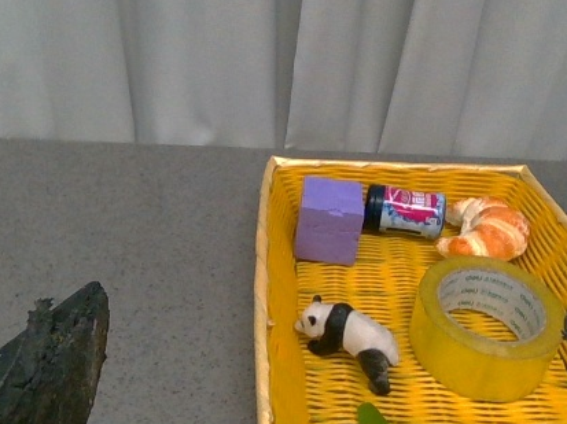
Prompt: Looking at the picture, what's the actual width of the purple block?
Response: About 2.3 inches.

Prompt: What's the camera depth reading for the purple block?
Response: About 19.6 inches.

